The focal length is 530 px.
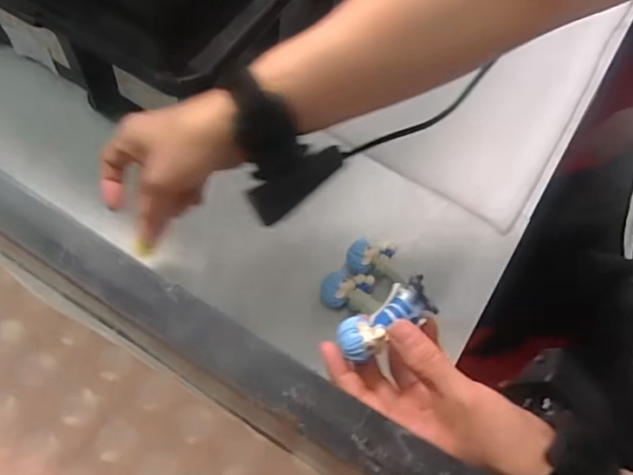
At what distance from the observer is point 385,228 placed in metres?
0.47

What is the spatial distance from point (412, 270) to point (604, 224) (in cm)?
15.4

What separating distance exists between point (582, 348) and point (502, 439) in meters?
0.19

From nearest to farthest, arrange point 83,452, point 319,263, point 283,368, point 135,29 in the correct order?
point 283,368 < point 83,452 < point 135,29 < point 319,263

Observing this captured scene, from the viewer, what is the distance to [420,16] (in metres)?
0.30

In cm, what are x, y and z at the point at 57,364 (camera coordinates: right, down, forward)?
(-14.9, 7.3, 29.5)

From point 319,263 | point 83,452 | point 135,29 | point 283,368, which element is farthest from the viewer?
point 319,263

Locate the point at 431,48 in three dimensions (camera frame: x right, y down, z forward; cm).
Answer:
(6.6, -10.9, 31.1)

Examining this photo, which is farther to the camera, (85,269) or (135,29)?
(135,29)

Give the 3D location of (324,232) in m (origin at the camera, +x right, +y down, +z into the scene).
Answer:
(0.006, -0.004, 0.458)

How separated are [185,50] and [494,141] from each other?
1.020 ft

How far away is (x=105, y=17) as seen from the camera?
37.5 cm

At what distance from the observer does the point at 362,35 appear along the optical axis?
0.988ft

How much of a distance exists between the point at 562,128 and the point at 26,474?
532mm

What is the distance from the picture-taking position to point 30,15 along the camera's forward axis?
39.3cm

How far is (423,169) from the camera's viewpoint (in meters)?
0.50

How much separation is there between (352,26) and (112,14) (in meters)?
0.19

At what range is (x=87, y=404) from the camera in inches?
11.31

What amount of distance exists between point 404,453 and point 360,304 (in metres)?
0.23

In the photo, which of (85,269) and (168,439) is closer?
(85,269)

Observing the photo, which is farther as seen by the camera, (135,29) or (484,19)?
(135,29)

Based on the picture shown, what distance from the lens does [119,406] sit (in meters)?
0.29

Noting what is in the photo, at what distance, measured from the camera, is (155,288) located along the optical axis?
7.87 inches
